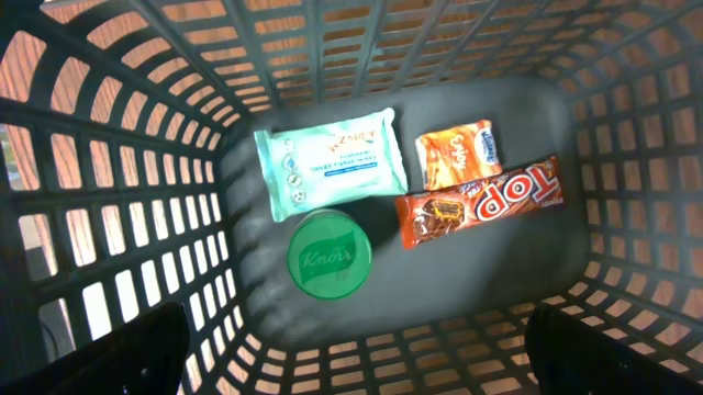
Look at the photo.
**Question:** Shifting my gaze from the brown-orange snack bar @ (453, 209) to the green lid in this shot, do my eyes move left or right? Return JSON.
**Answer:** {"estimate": "left"}

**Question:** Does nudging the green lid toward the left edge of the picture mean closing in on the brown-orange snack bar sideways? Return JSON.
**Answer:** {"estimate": "no"}

